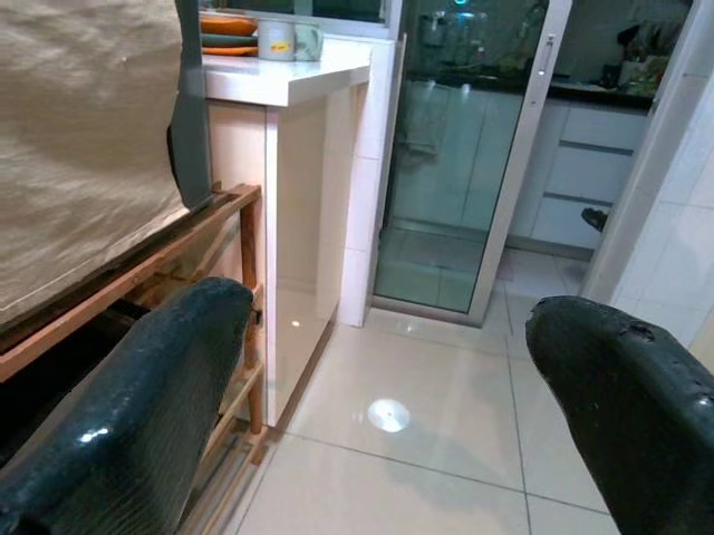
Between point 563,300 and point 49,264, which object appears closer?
point 563,300

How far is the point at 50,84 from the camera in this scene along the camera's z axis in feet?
1.090

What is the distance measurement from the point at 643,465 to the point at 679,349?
0.019 meters

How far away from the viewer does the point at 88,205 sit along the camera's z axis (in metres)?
0.394

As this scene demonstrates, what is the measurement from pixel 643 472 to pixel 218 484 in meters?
0.905

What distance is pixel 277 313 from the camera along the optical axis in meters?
0.841

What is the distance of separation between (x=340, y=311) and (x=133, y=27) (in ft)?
3.405

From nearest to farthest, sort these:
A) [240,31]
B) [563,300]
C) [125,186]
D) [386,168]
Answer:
[563,300]
[125,186]
[240,31]
[386,168]

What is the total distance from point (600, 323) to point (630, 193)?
4.165 ft

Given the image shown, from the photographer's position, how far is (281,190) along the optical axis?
2.443 ft

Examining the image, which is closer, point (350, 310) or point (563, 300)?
point (563, 300)

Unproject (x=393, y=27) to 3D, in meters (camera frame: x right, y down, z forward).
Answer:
(0.092, -0.559, 1.060)

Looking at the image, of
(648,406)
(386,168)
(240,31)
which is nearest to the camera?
(648,406)

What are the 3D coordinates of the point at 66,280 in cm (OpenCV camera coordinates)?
(-24.8, 1.4, 38.8)

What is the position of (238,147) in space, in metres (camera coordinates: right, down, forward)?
(-0.181, -0.180, 0.701)

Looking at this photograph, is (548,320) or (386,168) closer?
(548,320)

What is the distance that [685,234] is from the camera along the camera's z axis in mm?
1046

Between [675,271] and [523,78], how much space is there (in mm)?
603

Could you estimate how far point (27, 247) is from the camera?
34.7 centimetres

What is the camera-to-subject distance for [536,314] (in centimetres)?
9.9

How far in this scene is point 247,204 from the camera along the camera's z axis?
68.9 centimetres

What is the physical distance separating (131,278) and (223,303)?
41.8cm

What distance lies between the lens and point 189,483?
7.7cm
